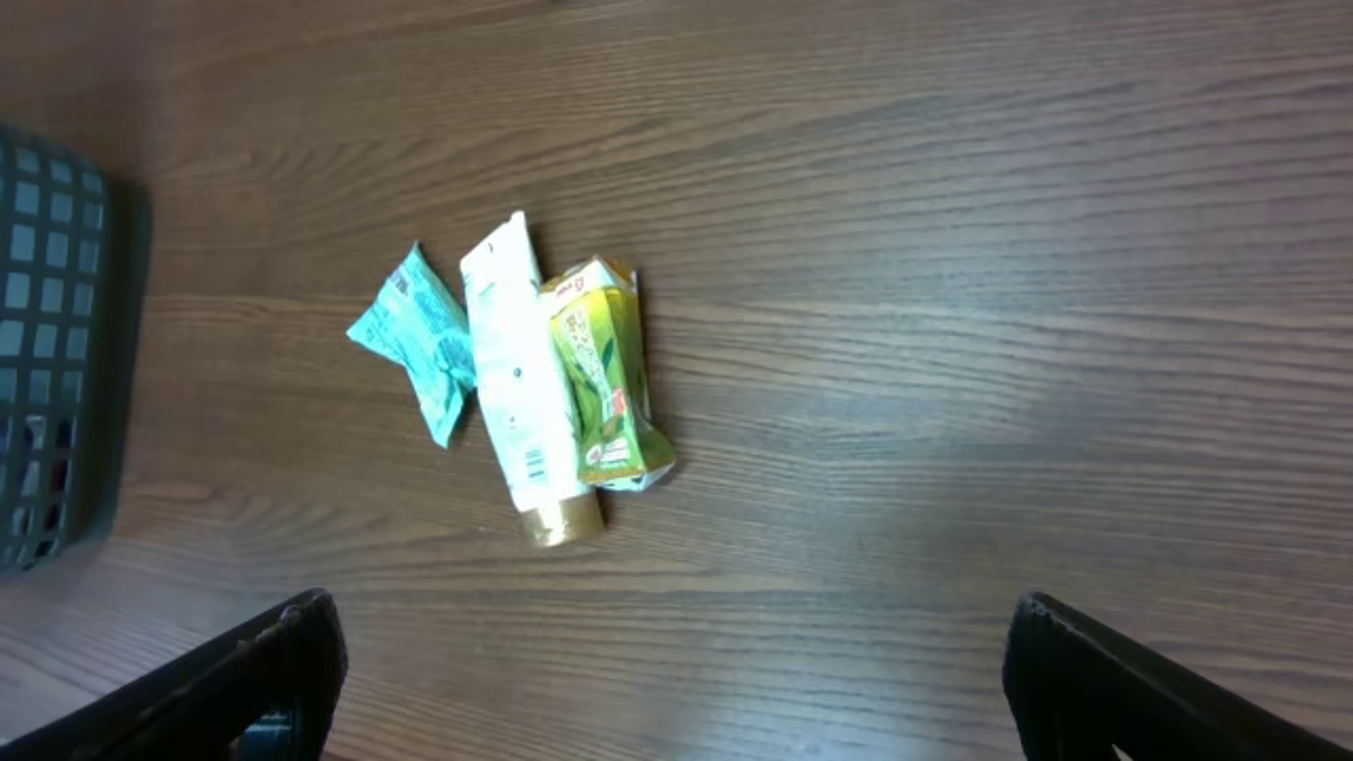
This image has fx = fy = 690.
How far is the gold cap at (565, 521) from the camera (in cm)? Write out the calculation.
True span ≈ 4.5 cm
Edge pixels: (527, 533), (598, 511)
Span in the image = √((598 - 527)² + (533 - 511)²) = 74 px
Distance from the camera = focal length × true span / span in the image = 690 × 4.5 / 74 = 42.0 cm
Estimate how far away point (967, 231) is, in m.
0.380
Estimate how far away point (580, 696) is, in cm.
44.5
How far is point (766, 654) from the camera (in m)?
0.405
